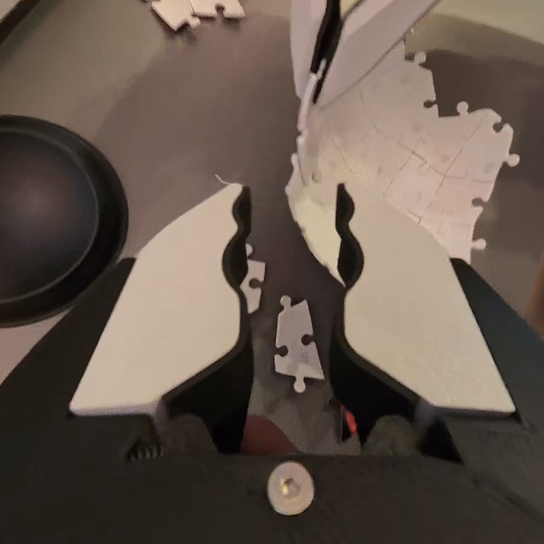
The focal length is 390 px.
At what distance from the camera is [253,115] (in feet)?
0.665

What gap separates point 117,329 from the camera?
0.079 meters

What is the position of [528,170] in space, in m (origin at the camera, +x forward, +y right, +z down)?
(0.255, 0.181, -0.072)

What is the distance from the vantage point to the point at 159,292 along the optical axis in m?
0.086

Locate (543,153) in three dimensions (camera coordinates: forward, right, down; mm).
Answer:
(260, 197, -87)

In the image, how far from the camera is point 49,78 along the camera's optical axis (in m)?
0.176

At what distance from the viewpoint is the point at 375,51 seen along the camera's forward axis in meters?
0.107

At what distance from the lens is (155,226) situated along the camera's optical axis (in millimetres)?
188

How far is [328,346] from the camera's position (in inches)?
8.29

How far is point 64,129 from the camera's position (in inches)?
6.89

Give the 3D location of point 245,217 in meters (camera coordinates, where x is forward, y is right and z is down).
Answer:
(0.119, -0.008, -0.018)

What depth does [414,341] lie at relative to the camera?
7.3 cm

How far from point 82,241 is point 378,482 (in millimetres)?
153
